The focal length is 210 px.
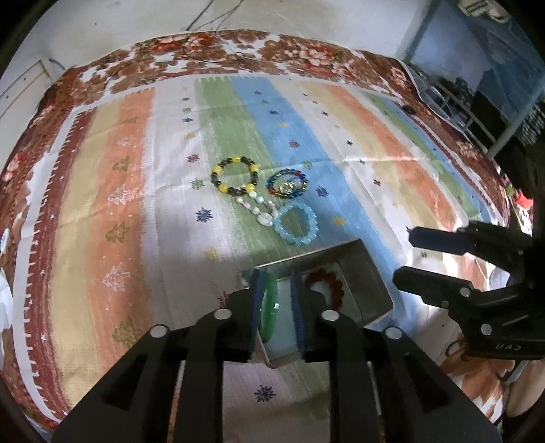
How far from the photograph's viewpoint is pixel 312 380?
190mm

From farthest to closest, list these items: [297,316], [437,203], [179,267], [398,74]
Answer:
[398,74]
[437,203]
[179,267]
[297,316]

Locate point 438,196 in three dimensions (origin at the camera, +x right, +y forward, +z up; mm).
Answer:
(420, 420, 74)

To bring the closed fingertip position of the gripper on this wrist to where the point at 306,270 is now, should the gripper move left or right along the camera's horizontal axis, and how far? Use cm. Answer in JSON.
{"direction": "right", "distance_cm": 3.7}

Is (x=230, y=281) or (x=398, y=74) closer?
(x=230, y=281)

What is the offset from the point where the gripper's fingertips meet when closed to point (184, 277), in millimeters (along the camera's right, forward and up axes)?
(-107, 91, -27)

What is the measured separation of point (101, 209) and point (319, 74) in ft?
2.73

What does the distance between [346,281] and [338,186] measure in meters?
0.17

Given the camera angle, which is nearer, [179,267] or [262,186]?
[179,267]

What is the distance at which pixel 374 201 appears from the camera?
1.143 feet

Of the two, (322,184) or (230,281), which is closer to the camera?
(230,281)

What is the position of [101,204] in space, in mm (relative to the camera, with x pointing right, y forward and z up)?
(-271, 239, 32)

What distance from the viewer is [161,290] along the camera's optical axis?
0.21 metres

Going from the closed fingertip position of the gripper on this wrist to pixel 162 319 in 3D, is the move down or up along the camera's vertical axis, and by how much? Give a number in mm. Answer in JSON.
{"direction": "down", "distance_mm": 69}

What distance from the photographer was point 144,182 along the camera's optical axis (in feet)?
0.90

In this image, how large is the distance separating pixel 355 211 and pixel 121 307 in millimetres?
362

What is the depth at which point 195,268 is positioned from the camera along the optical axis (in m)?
0.23

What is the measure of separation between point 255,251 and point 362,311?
0.16 metres

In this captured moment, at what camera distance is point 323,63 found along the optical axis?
71.2 centimetres

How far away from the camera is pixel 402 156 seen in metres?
0.47

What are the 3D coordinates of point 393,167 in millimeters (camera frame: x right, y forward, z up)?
(277, 428, 136)

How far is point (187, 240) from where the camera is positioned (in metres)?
0.25

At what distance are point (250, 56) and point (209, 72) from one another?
0.25 metres

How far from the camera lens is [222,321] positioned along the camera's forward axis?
0.235ft

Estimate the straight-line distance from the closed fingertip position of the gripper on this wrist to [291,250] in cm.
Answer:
14.5

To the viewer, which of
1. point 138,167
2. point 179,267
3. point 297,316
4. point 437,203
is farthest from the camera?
point 437,203

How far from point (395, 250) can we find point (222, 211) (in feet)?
0.90
